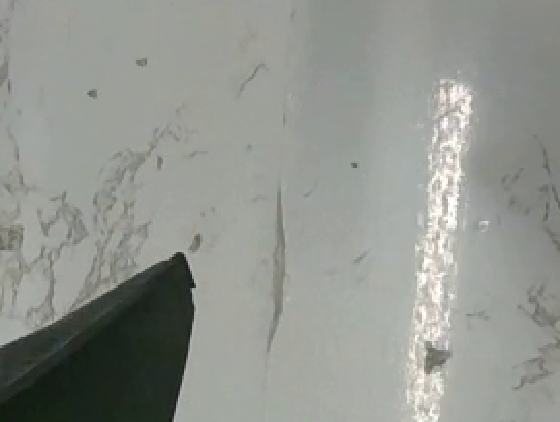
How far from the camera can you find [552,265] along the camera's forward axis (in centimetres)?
20.5

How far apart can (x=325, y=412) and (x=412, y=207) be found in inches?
2.84

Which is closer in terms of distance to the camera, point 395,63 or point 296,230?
point 395,63

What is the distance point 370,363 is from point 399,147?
6.5 cm

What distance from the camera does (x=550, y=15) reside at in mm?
193

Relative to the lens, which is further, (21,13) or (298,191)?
(21,13)

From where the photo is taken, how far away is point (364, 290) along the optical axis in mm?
236

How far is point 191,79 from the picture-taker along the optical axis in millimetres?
253

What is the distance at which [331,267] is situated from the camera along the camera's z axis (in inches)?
9.47

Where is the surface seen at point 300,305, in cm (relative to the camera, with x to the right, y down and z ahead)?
(0.7, 2.8, 24.9)

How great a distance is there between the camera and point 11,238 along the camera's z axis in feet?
1.01

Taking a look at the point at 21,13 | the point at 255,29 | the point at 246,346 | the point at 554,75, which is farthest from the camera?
the point at 21,13

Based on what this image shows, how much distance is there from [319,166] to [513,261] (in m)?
0.06

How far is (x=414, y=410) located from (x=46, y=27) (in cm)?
17.0

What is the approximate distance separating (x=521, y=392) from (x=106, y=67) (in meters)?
0.16

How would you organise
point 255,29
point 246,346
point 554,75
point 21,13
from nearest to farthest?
point 554,75 → point 255,29 → point 246,346 → point 21,13

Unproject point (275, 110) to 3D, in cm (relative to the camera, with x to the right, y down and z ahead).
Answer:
(-0.1, -3.0, 24.0)

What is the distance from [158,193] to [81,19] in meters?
0.06

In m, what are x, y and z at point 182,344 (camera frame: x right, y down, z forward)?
(-0.017, 0.024, 0.151)

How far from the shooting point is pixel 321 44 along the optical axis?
0.749 feet

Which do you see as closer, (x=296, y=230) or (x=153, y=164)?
(x=296, y=230)

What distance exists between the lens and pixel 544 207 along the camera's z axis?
0.668 feet

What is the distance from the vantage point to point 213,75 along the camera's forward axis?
0.25 m
